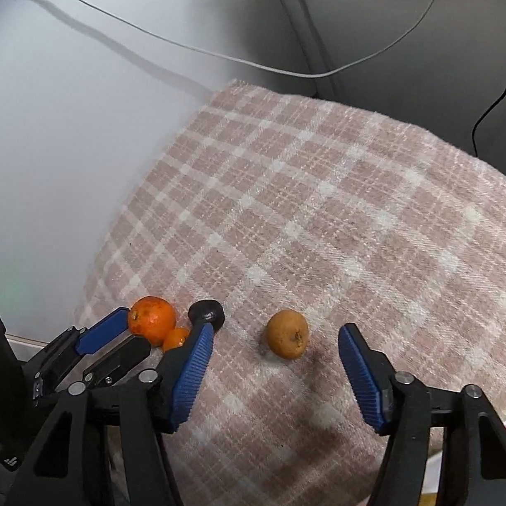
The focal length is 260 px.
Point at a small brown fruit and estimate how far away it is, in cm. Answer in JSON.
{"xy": [286, 328], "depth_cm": 13.4}
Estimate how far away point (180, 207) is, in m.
0.224
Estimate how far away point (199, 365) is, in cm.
9.8
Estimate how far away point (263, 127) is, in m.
0.218
